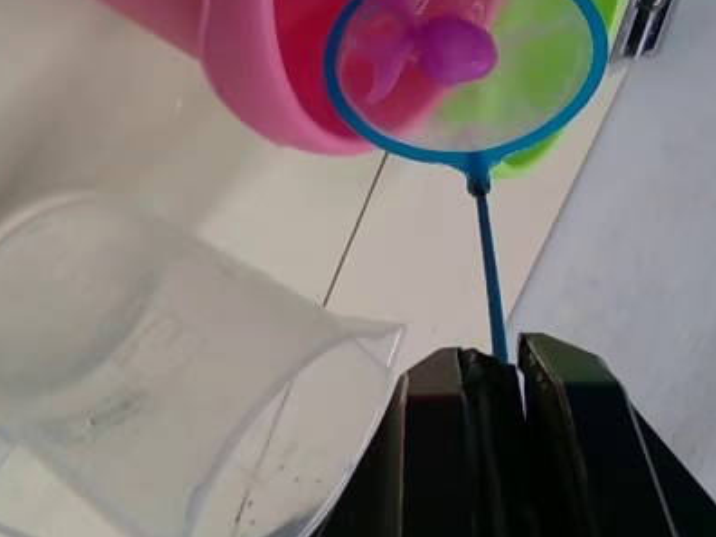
- nearer the camera, the spot at pixel (x=476, y=395) or the spot at pixel (x=555, y=310): The spot at pixel (x=476, y=395).
- camera proximity the spot at pixel (x=584, y=201) vs the spot at pixel (x=648, y=472): The spot at pixel (x=648, y=472).
- camera depth of the spot at pixel (x=687, y=534): 5.8 centimeters.
- the spot at pixel (x=24, y=4) camera depth: 19.1 centimeters.
- estimated depth of the spot at pixel (x=326, y=199): 35.2 centimeters.
- the spot at pixel (x=648, y=472) / the spot at pixel (x=687, y=534) distance: 0.6 centimeters.
